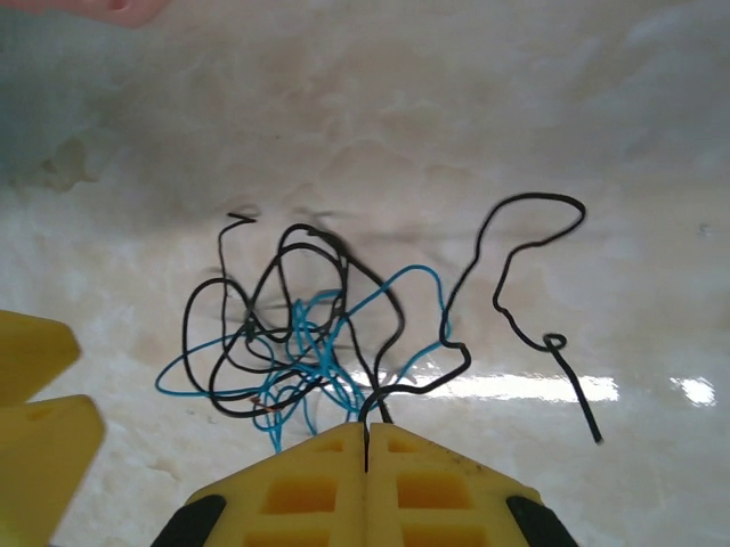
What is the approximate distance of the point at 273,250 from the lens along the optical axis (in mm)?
217

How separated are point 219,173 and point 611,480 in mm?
221

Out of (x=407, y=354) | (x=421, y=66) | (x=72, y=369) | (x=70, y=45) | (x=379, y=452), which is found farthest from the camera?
(x=72, y=369)

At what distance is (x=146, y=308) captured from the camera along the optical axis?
257mm

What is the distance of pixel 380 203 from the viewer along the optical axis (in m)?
0.192

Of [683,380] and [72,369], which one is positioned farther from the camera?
[72,369]

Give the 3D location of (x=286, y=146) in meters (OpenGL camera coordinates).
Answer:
(-0.035, 0.059, -0.202)

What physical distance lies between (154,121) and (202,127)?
30 mm

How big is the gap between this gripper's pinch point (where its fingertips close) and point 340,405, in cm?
13.1

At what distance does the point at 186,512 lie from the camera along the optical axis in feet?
0.201

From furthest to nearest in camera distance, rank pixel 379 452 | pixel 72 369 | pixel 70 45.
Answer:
pixel 72 369 > pixel 70 45 > pixel 379 452

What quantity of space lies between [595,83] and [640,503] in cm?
16.4

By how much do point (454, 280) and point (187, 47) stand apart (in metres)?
0.165

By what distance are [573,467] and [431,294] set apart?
94 mm

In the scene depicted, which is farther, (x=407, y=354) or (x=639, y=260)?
(x=407, y=354)

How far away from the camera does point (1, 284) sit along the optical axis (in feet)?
0.993

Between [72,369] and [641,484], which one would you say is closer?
[641,484]

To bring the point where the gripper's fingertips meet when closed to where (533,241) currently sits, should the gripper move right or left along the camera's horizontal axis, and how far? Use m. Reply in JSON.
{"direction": "right", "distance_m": 0.064}

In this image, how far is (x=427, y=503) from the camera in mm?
73

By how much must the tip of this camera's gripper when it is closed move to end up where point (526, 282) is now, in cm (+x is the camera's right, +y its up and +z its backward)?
(6.3, 3.4, -8.4)

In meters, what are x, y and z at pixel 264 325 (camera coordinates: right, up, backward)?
(-0.052, -0.024, -0.229)

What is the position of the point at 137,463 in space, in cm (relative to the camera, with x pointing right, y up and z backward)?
(-14.9, -12.1, -29.2)

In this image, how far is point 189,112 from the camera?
217mm

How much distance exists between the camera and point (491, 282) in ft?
0.598

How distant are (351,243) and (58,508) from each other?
0.136 meters

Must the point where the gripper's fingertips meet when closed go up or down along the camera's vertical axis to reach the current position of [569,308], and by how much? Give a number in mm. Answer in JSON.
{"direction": "up", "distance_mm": 24}

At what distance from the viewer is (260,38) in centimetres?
19.5
